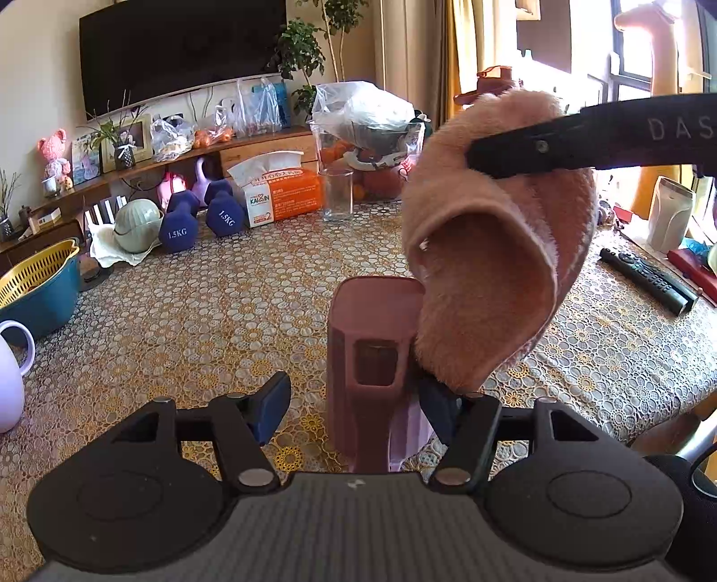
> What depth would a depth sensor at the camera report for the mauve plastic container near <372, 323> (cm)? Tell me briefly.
15.3cm.
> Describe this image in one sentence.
A black gripper reaches toward a mauve plastic container on a patterned tablecloth while another black arm holds a fuzzy pink cloth item, with a TV, plants and household clutter behind.
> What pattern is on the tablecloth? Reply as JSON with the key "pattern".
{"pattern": "floral"}
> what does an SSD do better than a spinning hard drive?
An SSD reads and writes data much faster because it has no moving parts.
